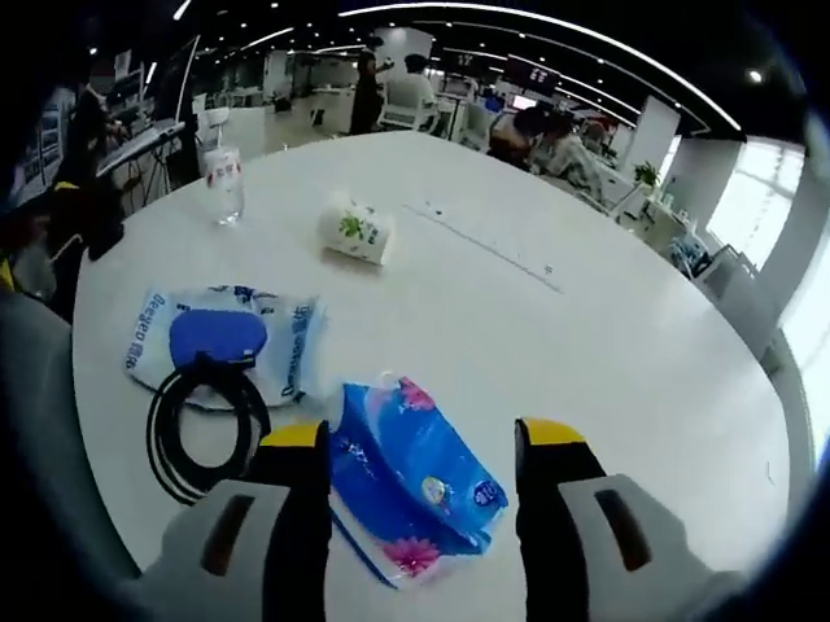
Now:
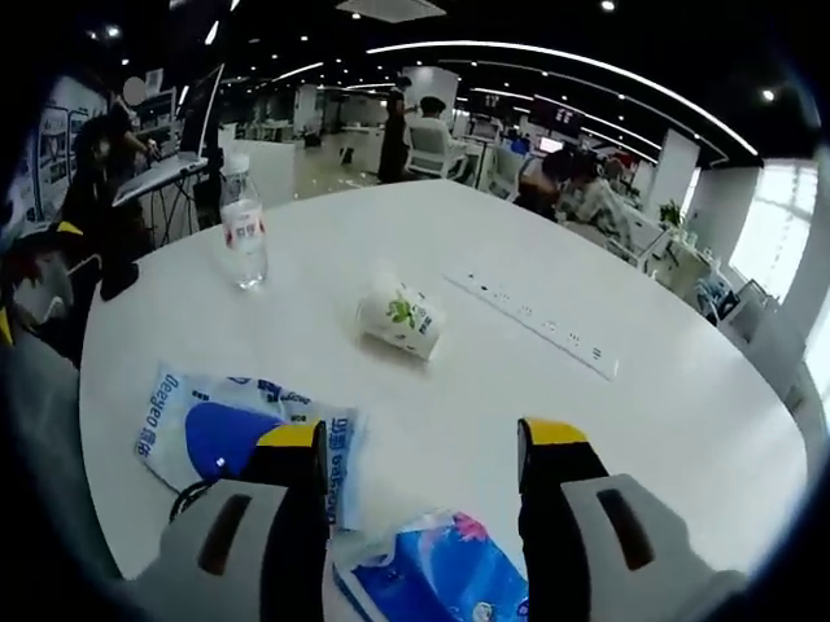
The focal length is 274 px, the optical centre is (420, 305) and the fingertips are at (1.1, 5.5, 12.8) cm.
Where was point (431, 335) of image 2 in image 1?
[378, 244]
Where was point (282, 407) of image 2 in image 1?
[253, 303]
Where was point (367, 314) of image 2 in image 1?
[324, 232]
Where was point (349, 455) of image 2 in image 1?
[308, 333]
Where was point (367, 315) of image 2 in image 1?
[324, 233]
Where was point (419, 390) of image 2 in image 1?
[373, 290]
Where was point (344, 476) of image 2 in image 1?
[302, 349]
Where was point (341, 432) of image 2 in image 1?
[303, 317]
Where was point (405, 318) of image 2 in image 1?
[355, 232]
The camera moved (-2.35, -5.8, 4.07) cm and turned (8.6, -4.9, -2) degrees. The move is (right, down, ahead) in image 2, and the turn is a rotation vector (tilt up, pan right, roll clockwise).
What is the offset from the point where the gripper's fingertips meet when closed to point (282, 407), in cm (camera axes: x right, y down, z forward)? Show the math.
In image 1: (253, 303)
Lens distortion: too large to triangulate
Depth ≈ 20.3 cm
Right of the camera ≈ -11.9 cm
Down from the camera ≈ 8.8 cm
From the fingertips = (right, down, depth) - fingertips = (-11.9, 8.8, 20.3) - (1.1, 5.5, 12.8) = (-13.0, 3.3, 7.5) cm
Is that point where the fingertips would close? no
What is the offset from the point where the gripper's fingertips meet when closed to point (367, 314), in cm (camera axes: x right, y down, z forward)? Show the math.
In image 1: (324, 232)
Lens distortion: too large to triangulate
Depth ≈ 27.0 cm
Right of the camera = (x - centre x) · depth / focal length = (367 - 420) · 27.0 / 274 = -5.2 cm
Down from the camera = (y - centre y) · depth / focal length = (314 - 305) · 27.0 / 274 = 0.9 cm
From the fingertips = (right, down, depth) - fingertips = (-5.2, 0.9, 27.0) - (1.1, 5.5, 12.8) = (-6.3, -4.6, 14.2) cm
Is that point where the fingertips would close? no
